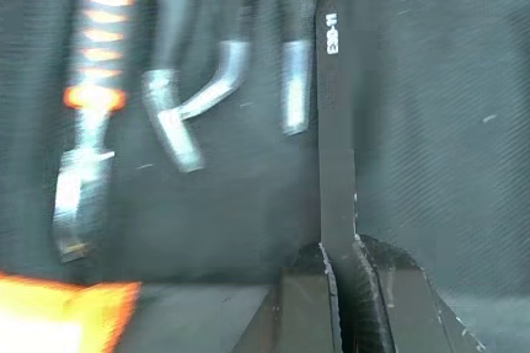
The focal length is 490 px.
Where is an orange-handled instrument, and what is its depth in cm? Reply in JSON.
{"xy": [103, 20], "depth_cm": 11.1}
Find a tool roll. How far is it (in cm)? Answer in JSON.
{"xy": [144, 71], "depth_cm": 11.2}
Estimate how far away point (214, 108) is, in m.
0.112
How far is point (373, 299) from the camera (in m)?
0.072
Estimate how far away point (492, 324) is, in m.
0.105
